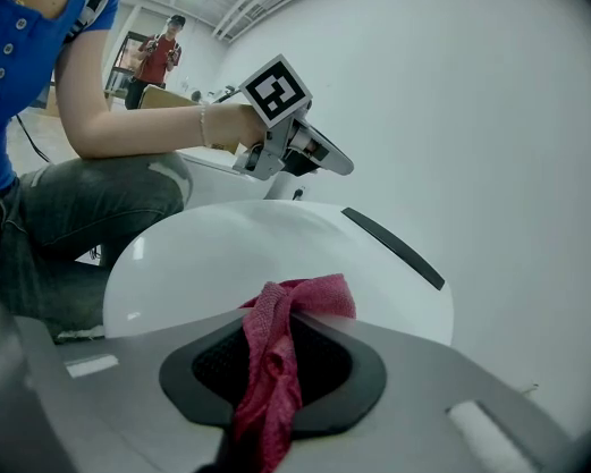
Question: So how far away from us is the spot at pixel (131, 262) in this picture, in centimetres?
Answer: 10.5 cm

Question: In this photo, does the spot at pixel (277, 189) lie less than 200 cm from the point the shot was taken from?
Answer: yes

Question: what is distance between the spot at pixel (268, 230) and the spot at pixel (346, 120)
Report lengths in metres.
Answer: 0.762 m

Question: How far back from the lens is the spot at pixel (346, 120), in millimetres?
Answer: 695 mm

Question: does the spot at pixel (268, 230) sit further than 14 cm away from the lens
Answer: yes

